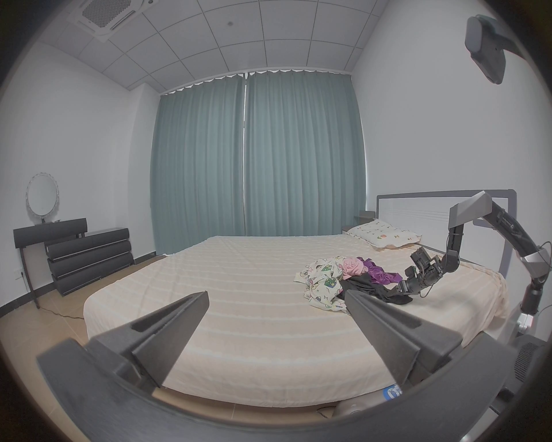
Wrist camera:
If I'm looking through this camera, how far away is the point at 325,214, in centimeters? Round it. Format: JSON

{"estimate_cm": 195}

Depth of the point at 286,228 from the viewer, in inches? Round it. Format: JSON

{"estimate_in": 78}

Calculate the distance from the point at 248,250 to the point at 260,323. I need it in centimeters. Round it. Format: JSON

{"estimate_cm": 78}

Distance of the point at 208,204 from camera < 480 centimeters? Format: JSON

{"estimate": true}

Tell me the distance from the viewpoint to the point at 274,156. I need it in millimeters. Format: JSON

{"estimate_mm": 1889}

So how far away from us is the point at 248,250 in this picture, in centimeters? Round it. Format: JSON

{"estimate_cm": 116}

